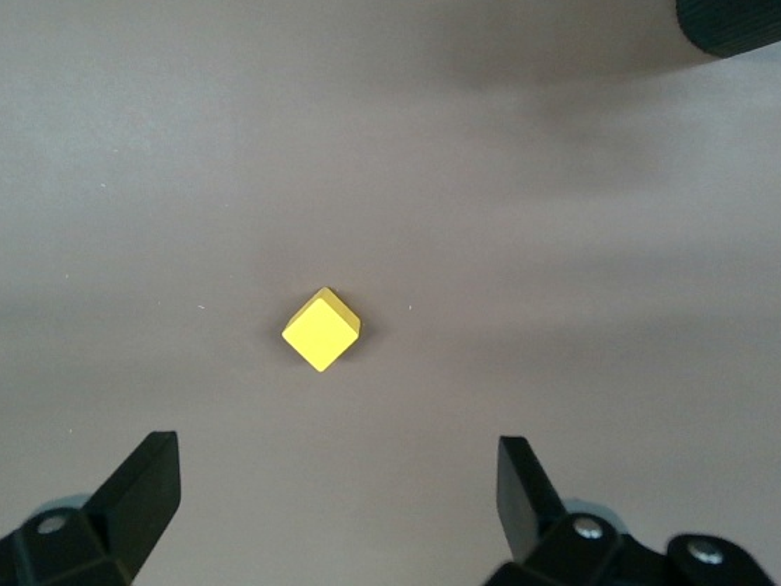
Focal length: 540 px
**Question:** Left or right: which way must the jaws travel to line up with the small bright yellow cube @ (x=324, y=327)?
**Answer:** left

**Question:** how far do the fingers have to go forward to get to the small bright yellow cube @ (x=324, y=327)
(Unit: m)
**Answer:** 0.297

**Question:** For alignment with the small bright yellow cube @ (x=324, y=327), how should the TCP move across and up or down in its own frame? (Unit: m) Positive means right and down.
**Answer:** [-0.033, 0.039]

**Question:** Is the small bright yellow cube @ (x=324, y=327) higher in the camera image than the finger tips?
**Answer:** yes

